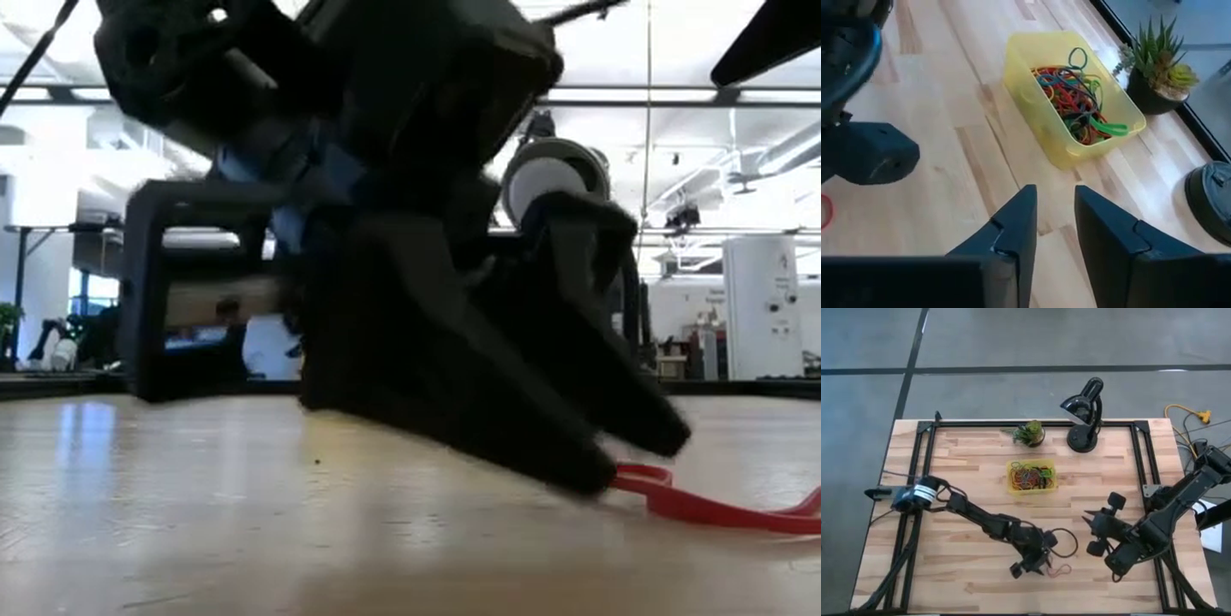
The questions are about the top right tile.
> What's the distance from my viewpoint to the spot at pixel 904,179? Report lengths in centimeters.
28.7 centimeters.
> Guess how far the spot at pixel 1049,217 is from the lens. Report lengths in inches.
The depth is 12.4 inches.
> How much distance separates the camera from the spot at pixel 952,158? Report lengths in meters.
0.315 meters, roughly.
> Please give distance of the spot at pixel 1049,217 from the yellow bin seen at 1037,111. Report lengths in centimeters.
About 12.7 centimeters, straight-line.
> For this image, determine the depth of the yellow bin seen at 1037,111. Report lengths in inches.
Depth: 13.5 inches.
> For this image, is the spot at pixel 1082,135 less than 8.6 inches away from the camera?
No
